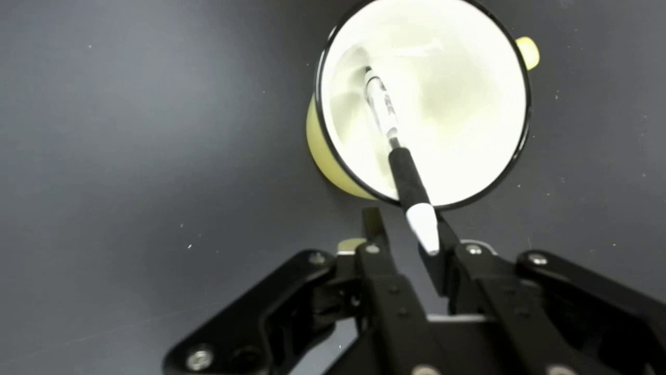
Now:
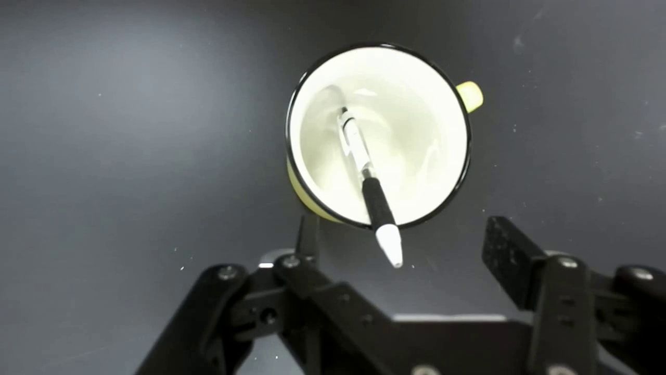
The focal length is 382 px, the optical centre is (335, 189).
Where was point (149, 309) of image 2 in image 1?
[156, 295]
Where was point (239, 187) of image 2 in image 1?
[250, 159]
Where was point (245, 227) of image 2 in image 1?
[258, 205]
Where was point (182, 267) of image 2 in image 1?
[190, 250]
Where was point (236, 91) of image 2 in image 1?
[244, 48]
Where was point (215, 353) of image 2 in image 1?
on the gripper
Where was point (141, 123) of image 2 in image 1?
[136, 86]
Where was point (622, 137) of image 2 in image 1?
out of view
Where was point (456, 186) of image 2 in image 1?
[513, 156]
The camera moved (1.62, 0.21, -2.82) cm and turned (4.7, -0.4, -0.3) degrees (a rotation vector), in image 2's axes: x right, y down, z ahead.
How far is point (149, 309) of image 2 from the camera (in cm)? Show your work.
In image 1: (156, 295)
Lens distortion: small
Without the rotation = (156, 295) rotated by (-4.7, 0.4, 0.3) degrees = (154, 328)
Disparity in y = 328 - 309 = 19 px
Pixels from centre = 328 - 189 = 139 px
Depth = (focal length * move down - pixels from centre * move ahead) / disparity = (382 * 0.21 - 139 * (-2.82)) / 19 = (80.22 - (-391.98)) / 19 = 472.2 / 19 = 24.9 cm
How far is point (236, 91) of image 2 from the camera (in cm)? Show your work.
In image 1: (244, 48)
Lens distortion: small
Without the rotation = (244, 48) rotated by (-4.7, 0.4, 0.3) degrees = (250, 82)
Disparity in x = 250 - 236 = 14 px
Pixels from centre = 250 - 335 = -85 px
Depth = (focal length * move right - pixels from centre * move ahead) / disparity = (382 * 1.62 - (-85) * (-2.82)) / 14 = (618.84 - 239.7) / 14 = 379.14 / 14 = 27.1 cm
